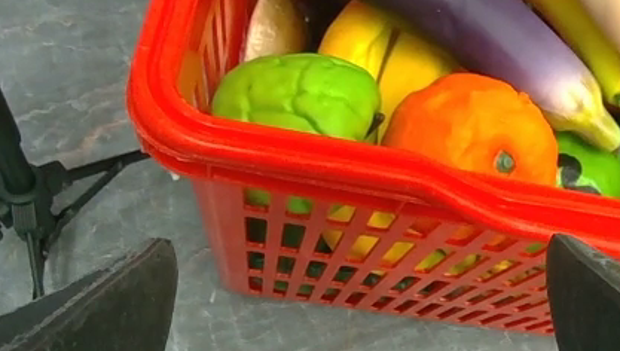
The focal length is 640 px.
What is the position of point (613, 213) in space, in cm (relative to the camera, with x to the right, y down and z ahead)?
(8.9, 1.1, 18.2)

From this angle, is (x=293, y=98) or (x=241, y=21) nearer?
(x=293, y=98)

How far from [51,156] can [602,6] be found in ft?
1.092

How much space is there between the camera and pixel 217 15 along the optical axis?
0.798 ft

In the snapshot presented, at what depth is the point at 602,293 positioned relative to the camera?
110 millimetres

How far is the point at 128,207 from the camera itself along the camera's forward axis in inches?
16.31

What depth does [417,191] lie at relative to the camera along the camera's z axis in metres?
0.177

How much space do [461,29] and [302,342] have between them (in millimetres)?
218

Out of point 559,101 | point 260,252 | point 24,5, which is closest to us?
point 559,101

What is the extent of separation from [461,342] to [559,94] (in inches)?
8.00

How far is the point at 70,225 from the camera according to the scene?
40.3 centimetres

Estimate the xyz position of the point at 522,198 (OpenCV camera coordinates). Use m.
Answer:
(0.061, 0.007, 0.179)

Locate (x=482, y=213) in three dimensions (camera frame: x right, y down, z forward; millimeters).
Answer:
(48, 11, 176)

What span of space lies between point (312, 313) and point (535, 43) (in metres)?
0.219

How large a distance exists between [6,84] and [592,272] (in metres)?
0.419

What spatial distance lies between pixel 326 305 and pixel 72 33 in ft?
0.858

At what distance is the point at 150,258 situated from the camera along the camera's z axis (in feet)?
0.446

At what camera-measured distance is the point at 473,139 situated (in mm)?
235

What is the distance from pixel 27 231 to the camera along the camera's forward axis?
33.5 cm

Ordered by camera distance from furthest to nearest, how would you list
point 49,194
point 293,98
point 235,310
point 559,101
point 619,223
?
point 235,310, point 49,194, point 559,101, point 293,98, point 619,223

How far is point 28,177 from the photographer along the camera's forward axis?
1.061 feet

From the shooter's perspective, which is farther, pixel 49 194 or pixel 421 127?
pixel 49 194

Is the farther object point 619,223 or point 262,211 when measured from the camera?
point 262,211
